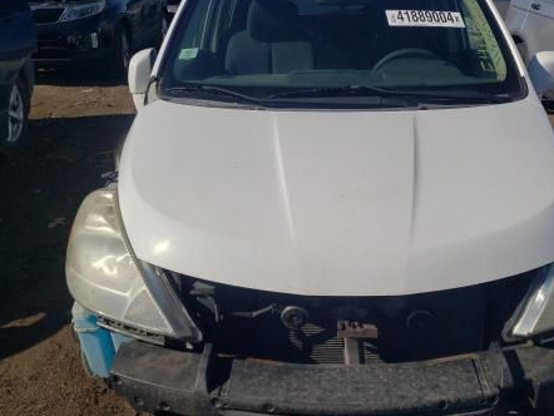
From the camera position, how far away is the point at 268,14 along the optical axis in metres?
3.46

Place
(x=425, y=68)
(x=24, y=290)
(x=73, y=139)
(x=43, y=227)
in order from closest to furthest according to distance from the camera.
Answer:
(x=425, y=68) → (x=24, y=290) → (x=43, y=227) → (x=73, y=139)

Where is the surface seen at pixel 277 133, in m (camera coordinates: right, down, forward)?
(0.00, -0.29, 2.62)

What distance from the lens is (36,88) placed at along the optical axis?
881cm

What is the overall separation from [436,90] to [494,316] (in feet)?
3.85

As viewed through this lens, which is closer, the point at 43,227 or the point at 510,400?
the point at 510,400

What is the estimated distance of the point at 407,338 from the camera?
2189mm

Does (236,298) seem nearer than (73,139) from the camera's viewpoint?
Yes

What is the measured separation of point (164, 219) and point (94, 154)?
4095 mm

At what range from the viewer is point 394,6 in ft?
11.1

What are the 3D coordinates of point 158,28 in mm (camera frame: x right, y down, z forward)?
(-1896, -2891, 10938)

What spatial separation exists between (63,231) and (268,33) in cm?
207

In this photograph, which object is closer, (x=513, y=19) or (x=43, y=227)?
(x=43, y=227)

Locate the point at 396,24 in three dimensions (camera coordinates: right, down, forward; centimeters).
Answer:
(59, -90, 328)

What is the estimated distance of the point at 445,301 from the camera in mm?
2141

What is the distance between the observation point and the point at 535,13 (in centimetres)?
674

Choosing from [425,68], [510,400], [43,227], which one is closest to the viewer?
[510,400]

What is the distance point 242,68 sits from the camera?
3.23 m

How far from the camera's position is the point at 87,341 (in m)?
2.41

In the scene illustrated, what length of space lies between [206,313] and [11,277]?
7.16ft

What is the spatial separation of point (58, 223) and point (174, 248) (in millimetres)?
2752

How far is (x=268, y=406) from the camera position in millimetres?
1972

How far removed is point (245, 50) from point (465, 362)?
6.35 ft
